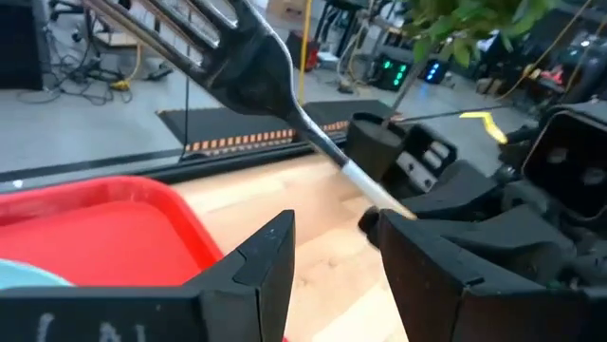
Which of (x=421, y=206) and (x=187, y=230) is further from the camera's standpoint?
(x=187, y=230)

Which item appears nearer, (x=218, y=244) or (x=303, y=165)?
(x=218, y=244)

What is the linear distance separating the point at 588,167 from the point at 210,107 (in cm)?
260.8

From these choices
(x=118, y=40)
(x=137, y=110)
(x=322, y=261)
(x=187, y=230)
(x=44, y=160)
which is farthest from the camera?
(x=118, y=40)

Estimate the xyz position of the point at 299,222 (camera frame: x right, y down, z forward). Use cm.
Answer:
(-0.9, 6.7, 42.9)

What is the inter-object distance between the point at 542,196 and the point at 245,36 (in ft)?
0.542

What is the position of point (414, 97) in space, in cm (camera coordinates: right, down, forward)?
(173.6, -122.2, 488.9)

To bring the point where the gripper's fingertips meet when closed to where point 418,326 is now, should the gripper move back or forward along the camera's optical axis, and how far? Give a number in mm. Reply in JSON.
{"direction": "back", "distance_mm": 34}

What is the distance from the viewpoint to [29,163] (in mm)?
1463

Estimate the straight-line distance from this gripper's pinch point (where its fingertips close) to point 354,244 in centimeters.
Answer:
33.5

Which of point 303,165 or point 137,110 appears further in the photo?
point 137,110

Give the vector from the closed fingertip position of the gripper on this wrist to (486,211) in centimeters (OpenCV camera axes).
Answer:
(8.8, 0.1, 5.7)

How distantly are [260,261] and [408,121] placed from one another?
13.152 ft

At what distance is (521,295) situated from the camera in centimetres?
4.4

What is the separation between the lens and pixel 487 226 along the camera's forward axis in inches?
5.64

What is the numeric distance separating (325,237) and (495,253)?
299 mm

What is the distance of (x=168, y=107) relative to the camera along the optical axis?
7.577ft

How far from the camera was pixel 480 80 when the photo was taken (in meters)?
5.768

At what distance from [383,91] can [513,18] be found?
468.2 centimetres

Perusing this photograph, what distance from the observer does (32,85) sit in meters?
1.893

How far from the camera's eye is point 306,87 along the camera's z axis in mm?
3754

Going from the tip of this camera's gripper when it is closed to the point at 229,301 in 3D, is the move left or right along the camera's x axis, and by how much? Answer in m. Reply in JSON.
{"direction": "left", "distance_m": 0.022}

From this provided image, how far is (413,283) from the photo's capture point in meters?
0.078

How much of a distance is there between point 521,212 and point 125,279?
313 mm

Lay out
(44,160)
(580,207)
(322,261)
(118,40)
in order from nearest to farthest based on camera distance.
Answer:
(580,207) → (322,261) → (44,160) → (118,40)

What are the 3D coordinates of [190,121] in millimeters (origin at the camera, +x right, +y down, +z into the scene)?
(-850, -389, 2253)

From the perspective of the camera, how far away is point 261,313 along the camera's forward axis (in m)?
0.064
